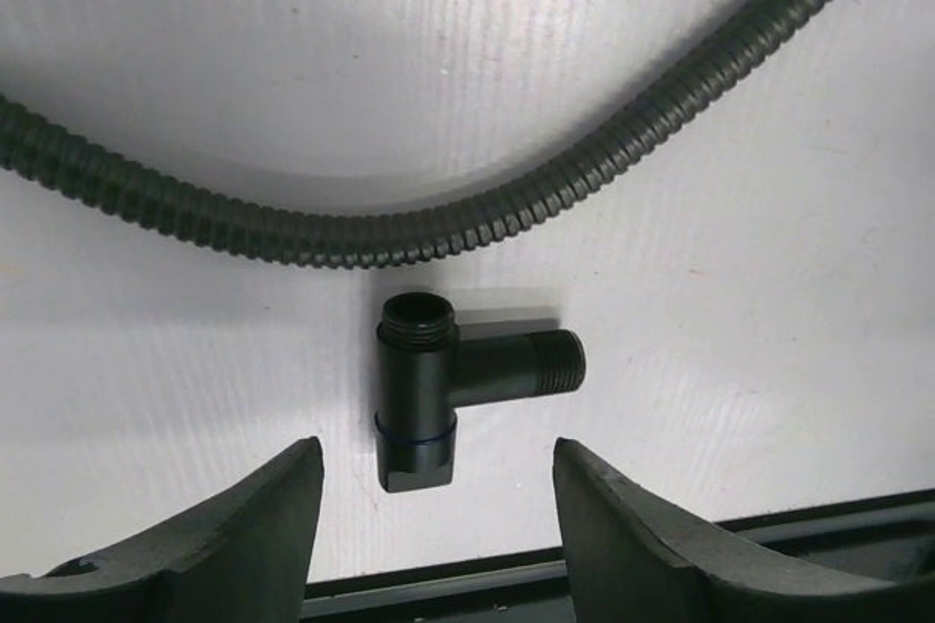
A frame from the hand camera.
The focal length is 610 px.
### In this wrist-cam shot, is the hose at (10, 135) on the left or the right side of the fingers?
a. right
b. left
b.

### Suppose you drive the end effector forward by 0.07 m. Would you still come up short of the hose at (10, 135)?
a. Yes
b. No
b.

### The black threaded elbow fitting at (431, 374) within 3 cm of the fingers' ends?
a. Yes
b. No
a.

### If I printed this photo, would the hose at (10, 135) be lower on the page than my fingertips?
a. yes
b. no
b.

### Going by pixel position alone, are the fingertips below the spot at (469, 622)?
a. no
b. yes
a.

